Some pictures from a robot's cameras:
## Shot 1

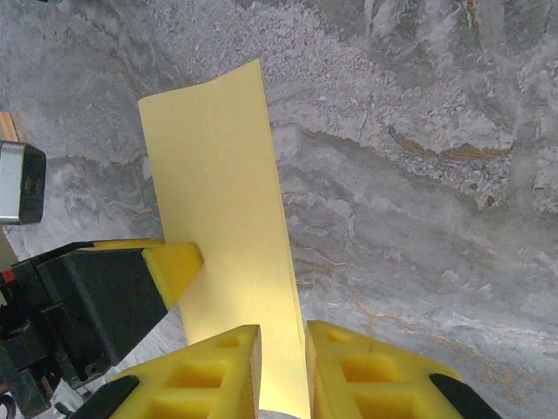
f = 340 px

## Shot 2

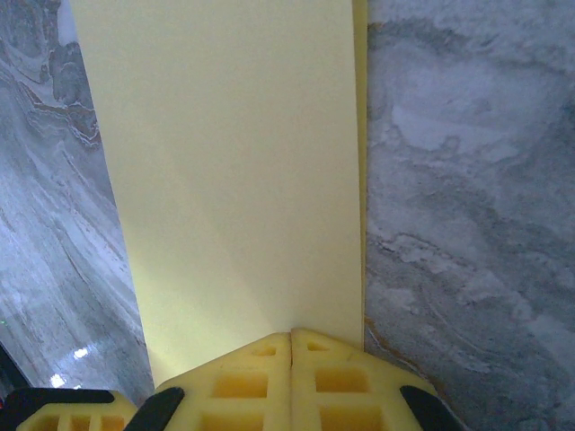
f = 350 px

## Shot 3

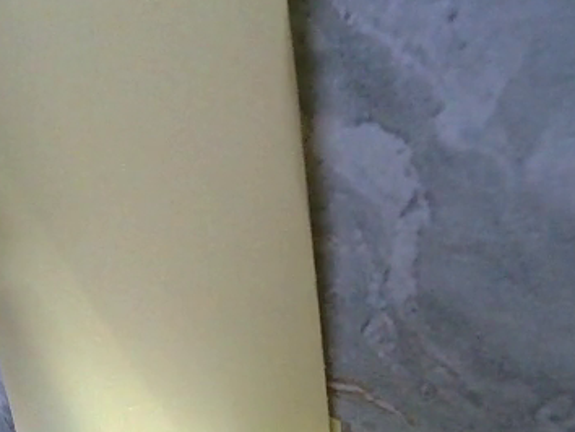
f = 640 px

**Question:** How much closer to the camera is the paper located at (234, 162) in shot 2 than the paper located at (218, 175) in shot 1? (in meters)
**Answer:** 0.109 m.

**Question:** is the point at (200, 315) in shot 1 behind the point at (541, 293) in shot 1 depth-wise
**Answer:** Yes.

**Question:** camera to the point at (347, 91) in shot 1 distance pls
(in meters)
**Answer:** About 0.136 m.

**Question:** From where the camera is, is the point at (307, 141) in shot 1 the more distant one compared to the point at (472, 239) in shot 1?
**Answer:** Yes.

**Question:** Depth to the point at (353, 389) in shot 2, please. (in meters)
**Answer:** About 0.073 m.

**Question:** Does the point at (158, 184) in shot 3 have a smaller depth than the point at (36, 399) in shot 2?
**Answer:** Yes.

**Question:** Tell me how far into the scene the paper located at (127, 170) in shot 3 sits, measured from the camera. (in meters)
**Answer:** About 0.086 m.

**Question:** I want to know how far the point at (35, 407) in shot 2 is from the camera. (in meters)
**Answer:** About 0.137 m.

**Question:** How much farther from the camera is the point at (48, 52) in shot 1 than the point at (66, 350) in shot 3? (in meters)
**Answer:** 0.222 m.

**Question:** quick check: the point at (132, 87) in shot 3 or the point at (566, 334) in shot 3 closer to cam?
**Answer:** The point at (566, 334) in shot 3.

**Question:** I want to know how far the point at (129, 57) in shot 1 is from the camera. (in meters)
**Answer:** About 0.239 m.

